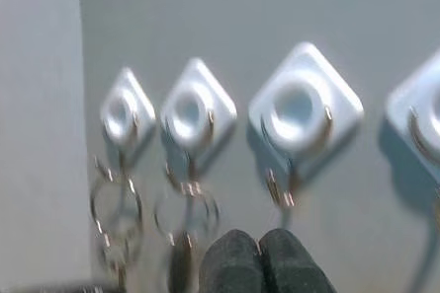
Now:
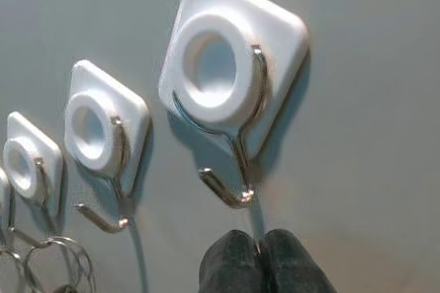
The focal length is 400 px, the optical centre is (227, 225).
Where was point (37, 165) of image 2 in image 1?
[208, 119]
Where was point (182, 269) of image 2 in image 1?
[329, 259]
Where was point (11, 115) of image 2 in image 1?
[195, 65]
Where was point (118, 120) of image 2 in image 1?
[329, 114]
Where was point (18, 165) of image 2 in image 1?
[182, 110]
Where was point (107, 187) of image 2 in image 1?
[279, 164]
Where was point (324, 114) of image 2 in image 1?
out of view
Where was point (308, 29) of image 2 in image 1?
out of view
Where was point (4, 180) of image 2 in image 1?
[153, 117]
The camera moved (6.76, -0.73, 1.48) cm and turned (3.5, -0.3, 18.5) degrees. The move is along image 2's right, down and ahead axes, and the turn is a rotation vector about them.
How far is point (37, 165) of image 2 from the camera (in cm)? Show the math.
Same point in image 1: (208, 119)
Lens distortion: small
With the camera's turn undone = (208, 119) rotated by (-3.5, 0.3, -18.5) degrees = (182, 155)
Disparity in x = 182 - 37 = 145 px
Pixels from centre = 182 - 227 = -45 px
Depth = (focal length * move right - pixels from centre * move ahead) / disparity = (400 * 6.76 - (-45) * 1.48) / 145 = (2704 - (-66.6)) / 145 = 2770.6 / 145 = 19.1 cm
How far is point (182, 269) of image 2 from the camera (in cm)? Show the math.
Same point in image 1: (329, 259)
Lens distortion: small
With the camera's turn undone = (329, 259) rotated by (-3.5, 0.3, -18.5) degrees = (341, 249)
Disparity in x = 341 - 182 = 159 px
Pixels from centre = 341 - 227 = 114 px
Depth = (focal length * move right - pixels from centre * move ahead) / disparity = (400 * 6.76 - 114 * 1.48) / 159 = (2704 - 168.72) / 159 = 2535.28 / 159 = 15.9 cm
